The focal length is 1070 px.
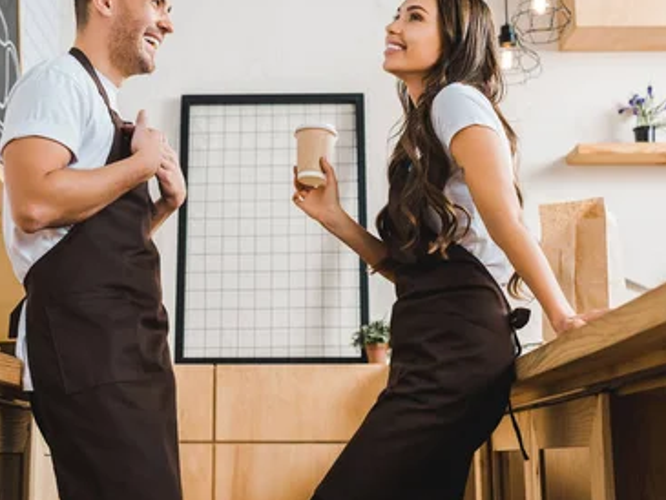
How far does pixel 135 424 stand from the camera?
1.56m

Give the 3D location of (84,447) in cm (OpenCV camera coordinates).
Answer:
(-36, 29, 153)

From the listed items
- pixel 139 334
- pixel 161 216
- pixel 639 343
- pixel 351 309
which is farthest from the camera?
pixel 351 309

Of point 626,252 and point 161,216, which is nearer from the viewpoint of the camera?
point 161,216

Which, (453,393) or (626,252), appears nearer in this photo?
(453,393)

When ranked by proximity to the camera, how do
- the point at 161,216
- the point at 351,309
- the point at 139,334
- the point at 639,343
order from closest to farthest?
1. the point at 639,343
2. the point at 139,334
3. the point at 161,216
4. the point at 351,309

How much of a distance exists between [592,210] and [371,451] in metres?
1.62

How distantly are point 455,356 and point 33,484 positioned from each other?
860 mm

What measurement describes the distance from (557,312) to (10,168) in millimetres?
844

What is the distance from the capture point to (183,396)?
3471mm

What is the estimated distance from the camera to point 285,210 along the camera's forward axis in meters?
4.22

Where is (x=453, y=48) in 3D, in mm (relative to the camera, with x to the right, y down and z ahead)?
(217, -365, 1955)

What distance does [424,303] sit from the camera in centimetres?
175

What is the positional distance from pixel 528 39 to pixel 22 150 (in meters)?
3.13

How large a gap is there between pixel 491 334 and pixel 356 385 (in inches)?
72.0

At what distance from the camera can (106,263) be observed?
1.61 meters

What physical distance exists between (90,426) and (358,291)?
8.71 feet

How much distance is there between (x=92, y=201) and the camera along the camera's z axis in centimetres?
159

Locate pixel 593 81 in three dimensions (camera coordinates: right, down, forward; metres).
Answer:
(1.04, -0.68, 4.35)

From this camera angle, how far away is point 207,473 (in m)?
3.45

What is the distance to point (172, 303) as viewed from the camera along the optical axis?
4.15 metres

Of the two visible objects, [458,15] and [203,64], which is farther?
[203,64]

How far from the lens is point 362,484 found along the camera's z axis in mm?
1651
